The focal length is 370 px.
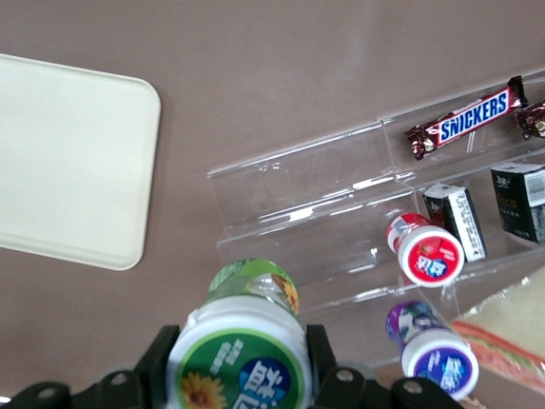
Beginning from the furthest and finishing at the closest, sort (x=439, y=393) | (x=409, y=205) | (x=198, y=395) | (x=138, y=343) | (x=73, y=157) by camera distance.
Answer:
(x=138, y=343), (x=73, y=157), (x=409, y=205), (x=198, y=395), (x=439, y=393)

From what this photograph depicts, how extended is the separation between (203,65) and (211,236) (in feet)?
0.754

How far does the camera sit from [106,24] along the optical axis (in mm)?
479

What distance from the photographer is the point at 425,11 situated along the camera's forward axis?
0.457 metres

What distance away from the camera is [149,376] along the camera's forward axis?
0.358 feet

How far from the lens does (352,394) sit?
9.5 cm

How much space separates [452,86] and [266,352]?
458 millimetres

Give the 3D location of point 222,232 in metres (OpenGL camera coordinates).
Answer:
(-0.071, -0.039, -0.513)

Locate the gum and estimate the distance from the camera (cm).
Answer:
(242, 368), 12.9 cm

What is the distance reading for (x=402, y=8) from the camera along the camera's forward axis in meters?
0.458

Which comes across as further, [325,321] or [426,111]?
[325,321]

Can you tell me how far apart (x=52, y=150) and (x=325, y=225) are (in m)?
0.392

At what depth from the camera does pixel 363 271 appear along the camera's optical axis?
19.82 inches

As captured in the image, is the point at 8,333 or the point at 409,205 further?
the point at 8,333

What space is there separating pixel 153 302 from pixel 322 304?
247mm

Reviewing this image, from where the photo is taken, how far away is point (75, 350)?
55.2cm

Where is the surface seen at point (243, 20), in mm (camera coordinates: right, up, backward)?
(-37, 235, -470)

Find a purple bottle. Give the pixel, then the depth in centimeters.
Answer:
[432,350], 28.1 centimeters

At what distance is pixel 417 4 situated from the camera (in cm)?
45.7
